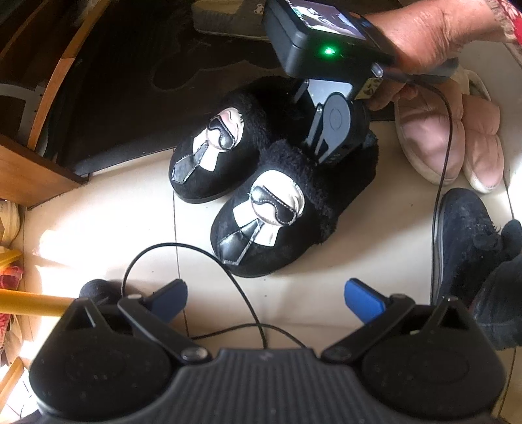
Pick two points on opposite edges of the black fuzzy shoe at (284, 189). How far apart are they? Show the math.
True size ≈ 10.2 cm
Edge pixels: (257, 168), (334, 228)
Size in pixels = √((334 - 257)² + (228 - 168)²) = 98 px
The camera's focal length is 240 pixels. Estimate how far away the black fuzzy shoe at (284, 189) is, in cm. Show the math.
Depth = focal length × true size / size in pixels = 240 × 10.2 / 98 = 25.0 cm
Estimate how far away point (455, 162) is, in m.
0.266
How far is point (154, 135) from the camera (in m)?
0.352
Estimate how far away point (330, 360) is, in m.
0.057
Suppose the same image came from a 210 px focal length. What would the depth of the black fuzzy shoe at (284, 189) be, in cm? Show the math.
Depth = focal length × true size / size in pixels = 210 × 10.2 / 98 = 21.9 cm
